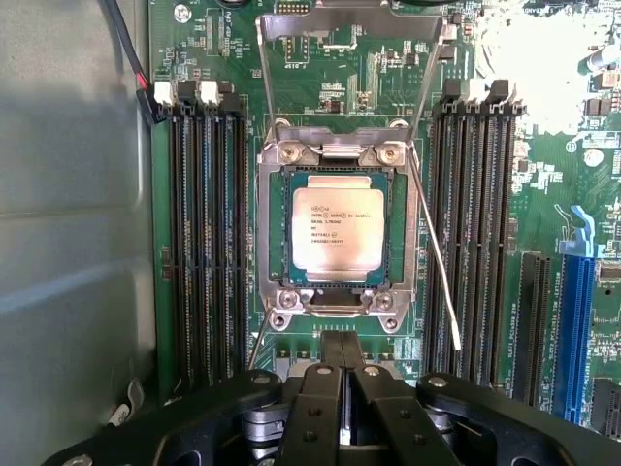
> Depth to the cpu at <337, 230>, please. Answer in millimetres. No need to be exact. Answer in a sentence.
The cpu at <337, 230> appears at a camera distance of 180mm.
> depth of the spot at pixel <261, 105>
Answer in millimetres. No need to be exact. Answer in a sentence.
The camera sees the spot at pixel <261, 105> at a depth of 182mm.
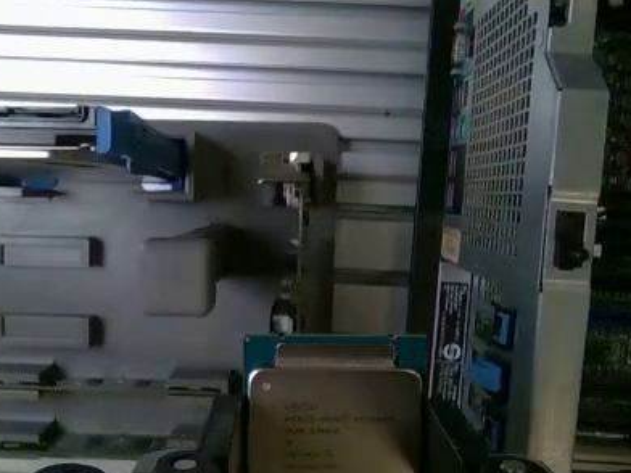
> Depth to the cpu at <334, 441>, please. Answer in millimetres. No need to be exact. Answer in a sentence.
The cpu at <334, 441> appears at a camera distance of 139mm.
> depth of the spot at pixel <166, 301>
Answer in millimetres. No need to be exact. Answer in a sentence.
The camera sees the spot at pixel <166, 301> at a depth of 238mm.
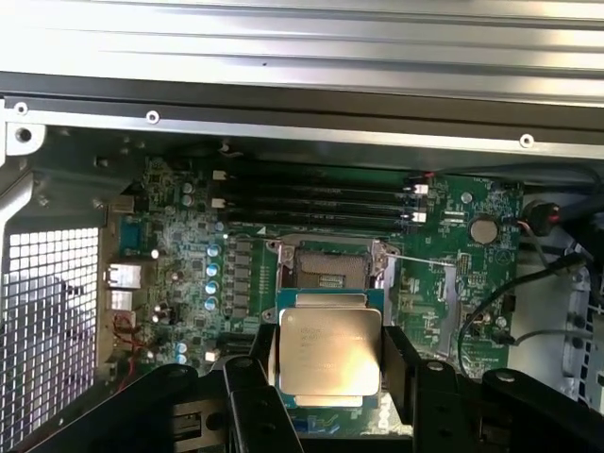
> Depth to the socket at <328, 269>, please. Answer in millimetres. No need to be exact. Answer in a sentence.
The socket at <328, 269> appears at a camera distance of 287mm.
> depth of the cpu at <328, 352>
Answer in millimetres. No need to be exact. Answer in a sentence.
The camera sees the cpu at <328, 352> at a depth of 141mm.
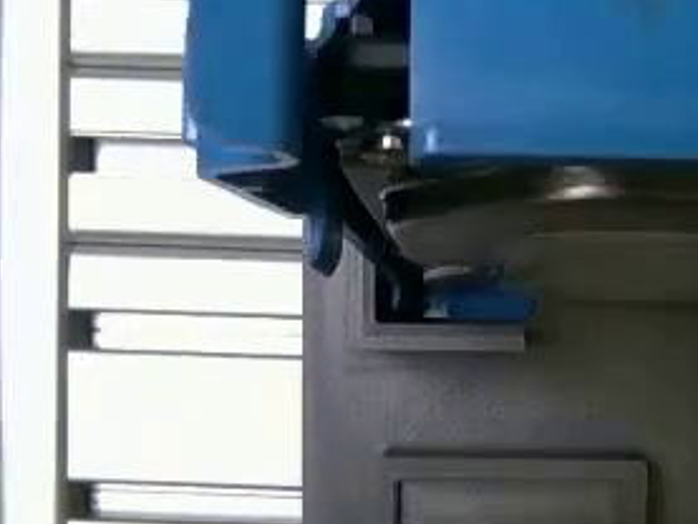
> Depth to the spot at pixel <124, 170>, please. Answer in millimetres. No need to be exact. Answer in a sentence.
The spot at pixel <124, 170> appears at a camera distance of 240mm.
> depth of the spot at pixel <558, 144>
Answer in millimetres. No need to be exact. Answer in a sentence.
The camera sees the spot at pixel <558, 144> at a depth of 65mm.
